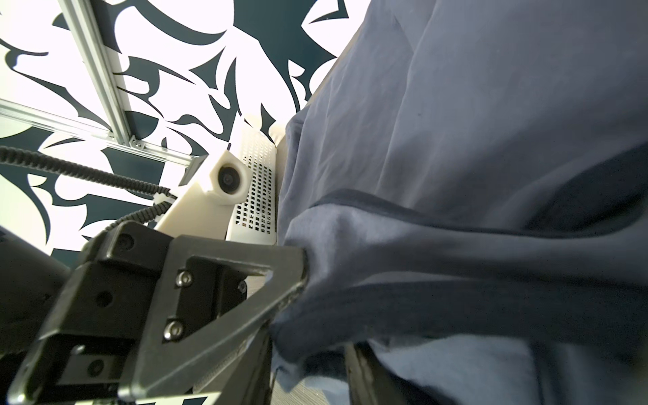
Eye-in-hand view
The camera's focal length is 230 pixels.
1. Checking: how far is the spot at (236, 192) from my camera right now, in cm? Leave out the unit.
17.1
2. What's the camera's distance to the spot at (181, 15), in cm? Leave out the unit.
38.6
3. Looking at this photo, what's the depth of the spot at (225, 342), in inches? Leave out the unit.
3.5
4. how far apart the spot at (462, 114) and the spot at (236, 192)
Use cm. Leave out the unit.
15.3
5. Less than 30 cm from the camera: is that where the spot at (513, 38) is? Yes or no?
yes
